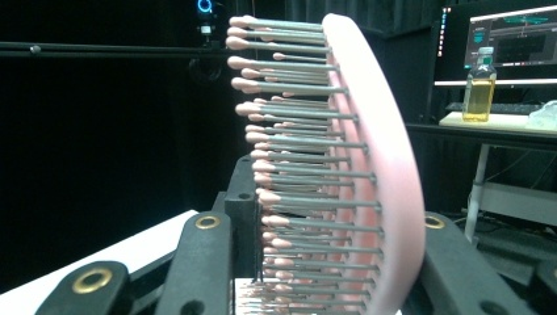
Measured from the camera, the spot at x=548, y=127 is 86.3 cm away.
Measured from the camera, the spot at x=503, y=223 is 161.3 cm away.
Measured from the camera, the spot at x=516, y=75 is 114.4 cm away.
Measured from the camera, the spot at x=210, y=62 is 128.0 cm away.
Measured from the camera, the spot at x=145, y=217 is 119.4 cm away.
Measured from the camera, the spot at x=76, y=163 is 96.5 cm away.
